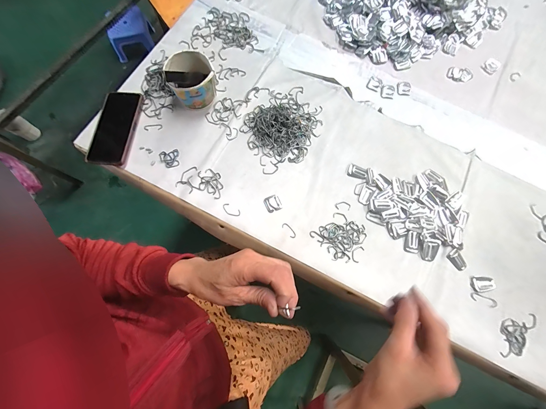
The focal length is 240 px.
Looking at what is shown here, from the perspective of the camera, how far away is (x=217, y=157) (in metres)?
0.49

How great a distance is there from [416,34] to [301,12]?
0.929 ft

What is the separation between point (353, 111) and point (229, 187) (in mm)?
328

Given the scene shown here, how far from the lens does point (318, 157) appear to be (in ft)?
1.65

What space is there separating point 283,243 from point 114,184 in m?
1.10

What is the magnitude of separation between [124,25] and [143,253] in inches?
60.30

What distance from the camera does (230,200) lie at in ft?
1.55

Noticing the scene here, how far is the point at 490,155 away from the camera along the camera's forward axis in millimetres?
518

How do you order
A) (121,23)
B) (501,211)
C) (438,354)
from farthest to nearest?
(121,23), (501,211), (438,354)

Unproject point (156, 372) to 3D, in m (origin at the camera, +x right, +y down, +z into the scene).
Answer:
(-0.123, 0.177, 0.250)

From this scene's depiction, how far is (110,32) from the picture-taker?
4.158ft

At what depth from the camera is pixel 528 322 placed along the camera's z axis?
43.5cm

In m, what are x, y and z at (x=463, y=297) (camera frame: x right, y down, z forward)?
(0.357, 0.174, 0.445)

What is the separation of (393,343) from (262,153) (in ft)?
1.28

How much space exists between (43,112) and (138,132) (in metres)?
1.36

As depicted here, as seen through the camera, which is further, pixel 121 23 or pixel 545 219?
pixel 121 23

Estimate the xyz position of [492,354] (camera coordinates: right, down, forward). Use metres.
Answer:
(0.387, 0.265, 0.420)

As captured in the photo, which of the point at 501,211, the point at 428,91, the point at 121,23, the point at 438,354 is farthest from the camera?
the point at 121,23

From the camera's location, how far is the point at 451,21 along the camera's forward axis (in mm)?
575

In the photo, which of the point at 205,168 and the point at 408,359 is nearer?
the point at 408,359

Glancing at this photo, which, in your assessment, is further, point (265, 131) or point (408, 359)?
point (265, 131)

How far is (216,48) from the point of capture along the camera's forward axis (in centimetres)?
56.2

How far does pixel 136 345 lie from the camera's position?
270 mm
